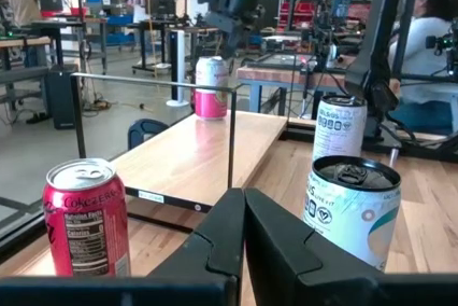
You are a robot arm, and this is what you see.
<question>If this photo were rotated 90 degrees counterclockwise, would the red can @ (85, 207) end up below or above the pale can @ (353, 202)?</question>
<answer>Below</answer>
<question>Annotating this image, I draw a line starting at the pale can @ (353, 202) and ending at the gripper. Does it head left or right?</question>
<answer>Left</answer>
